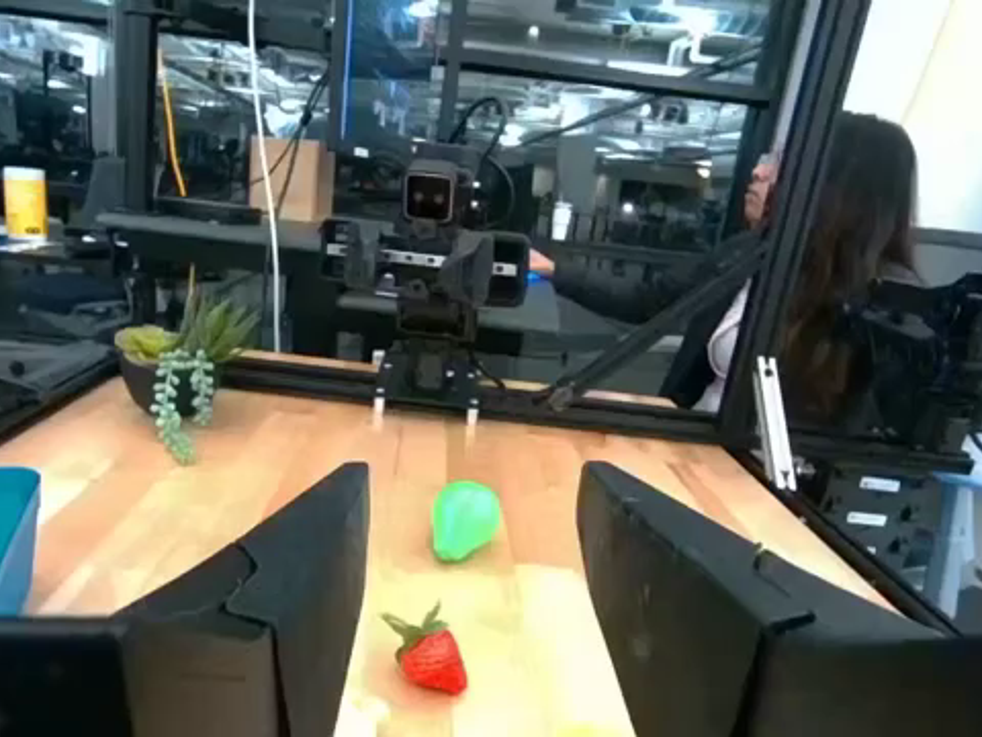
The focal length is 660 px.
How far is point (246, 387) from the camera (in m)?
0.774
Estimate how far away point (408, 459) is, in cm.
63.2
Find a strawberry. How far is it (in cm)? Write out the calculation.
Position in the image: (430, 658)
Edges: (400, 661), (454, 642)
Apparent span = sqrt((454 - 400)^2 + (661 - 642)^2) = 57 px
Physical span ≈ 3.0 cm
Distance = focal length * physical span / apparent span = 660 * 3.0 / 57 = 34.7 cm
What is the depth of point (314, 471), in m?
0.583
